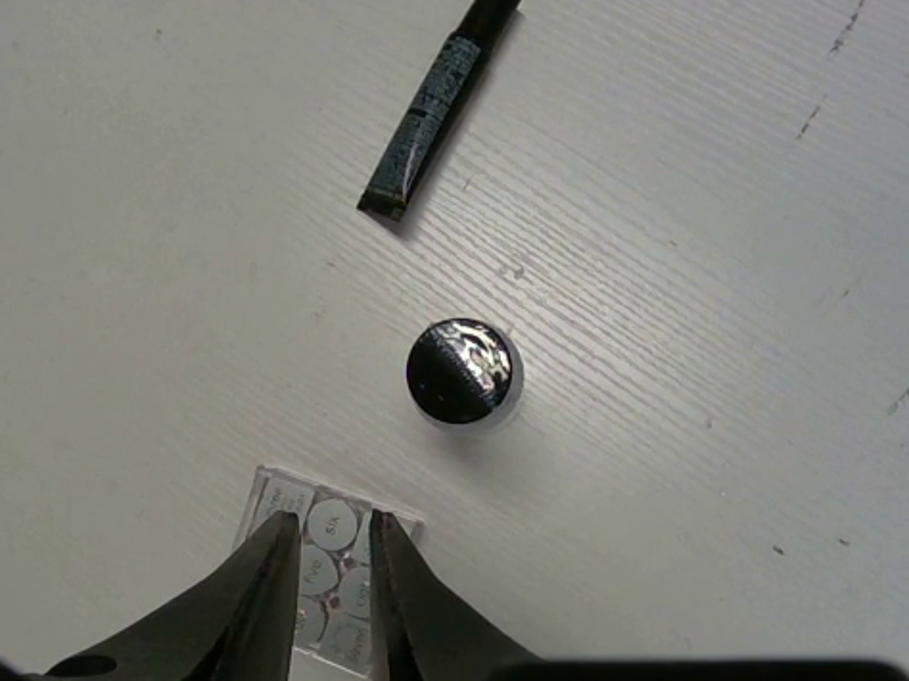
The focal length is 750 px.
distance, fingertips to the black tube near [451, 79] - 20.6 cm
sideways offset of the small black-capped bottle near [465, 367] from fingertips - right 3.3 cm
approach-axis distance from the fingertips to the small black-capped bottle near [465, 367] - 6.5 cm
